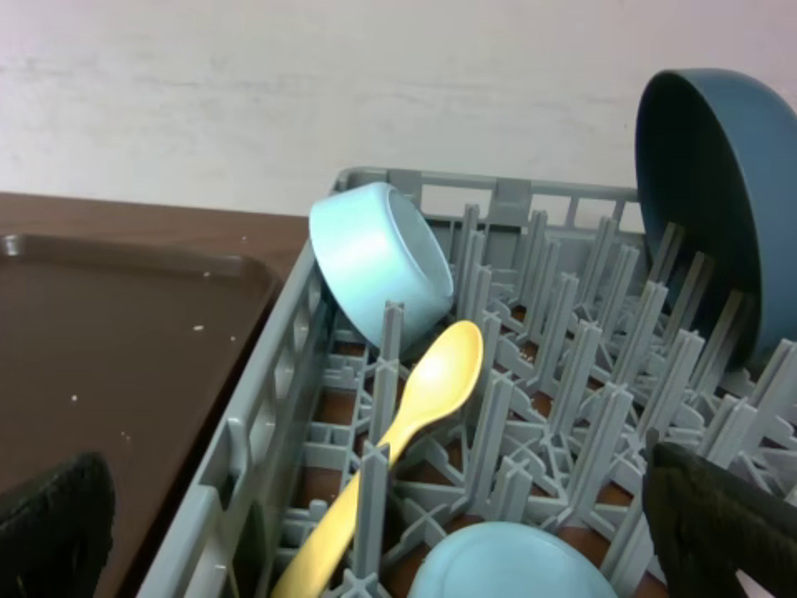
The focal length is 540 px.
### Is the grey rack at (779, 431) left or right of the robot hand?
right

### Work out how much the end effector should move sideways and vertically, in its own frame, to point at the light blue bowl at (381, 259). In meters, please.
0.007 meters right, 0.041 meters down

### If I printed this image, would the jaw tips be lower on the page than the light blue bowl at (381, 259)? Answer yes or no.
yes

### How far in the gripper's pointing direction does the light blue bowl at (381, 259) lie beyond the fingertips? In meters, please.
0.226 meters

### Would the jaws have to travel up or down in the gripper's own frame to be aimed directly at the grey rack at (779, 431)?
down

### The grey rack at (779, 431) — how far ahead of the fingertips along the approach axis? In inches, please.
7.6 inches

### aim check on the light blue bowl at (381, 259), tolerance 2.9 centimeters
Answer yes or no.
no

